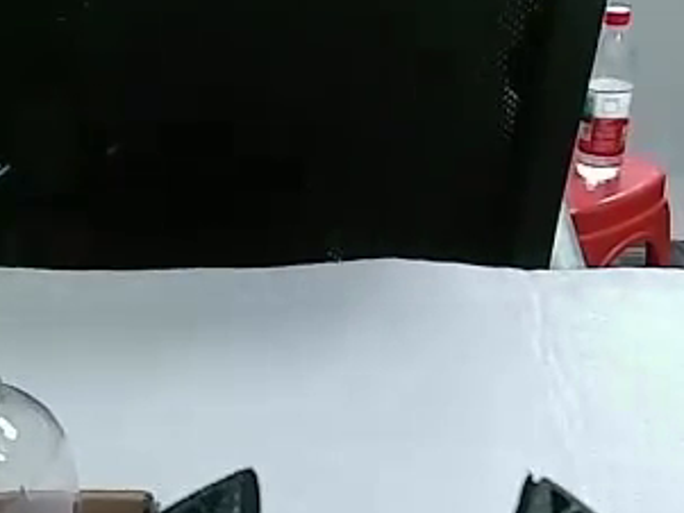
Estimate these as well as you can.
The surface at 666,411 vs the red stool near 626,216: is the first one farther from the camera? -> No
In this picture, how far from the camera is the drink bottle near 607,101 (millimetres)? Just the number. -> 1517
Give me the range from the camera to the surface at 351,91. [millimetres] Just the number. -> 587
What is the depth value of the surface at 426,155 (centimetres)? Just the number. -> 61.8
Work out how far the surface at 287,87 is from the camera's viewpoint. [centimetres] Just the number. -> 58.4
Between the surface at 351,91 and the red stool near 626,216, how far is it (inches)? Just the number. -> 41.5
